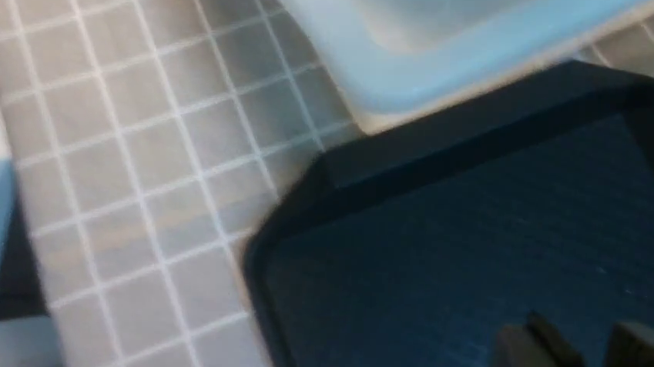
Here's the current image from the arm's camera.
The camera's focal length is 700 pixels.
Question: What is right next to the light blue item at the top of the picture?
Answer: A black tray-like container

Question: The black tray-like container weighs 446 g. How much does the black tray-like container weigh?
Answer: 446 g

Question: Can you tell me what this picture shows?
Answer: A blurry close-up view from above of a black tray-like container beside a light blue container on a grey surface with a grid of white lines.

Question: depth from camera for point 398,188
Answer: approx. 43.5 cm

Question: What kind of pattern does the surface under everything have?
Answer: A grid of pale lines

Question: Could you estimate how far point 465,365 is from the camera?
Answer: approx. 40.6 cm

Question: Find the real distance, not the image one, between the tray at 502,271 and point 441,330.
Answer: approx. 5.3 cm

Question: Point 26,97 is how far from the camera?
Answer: approx. 46.9 cm

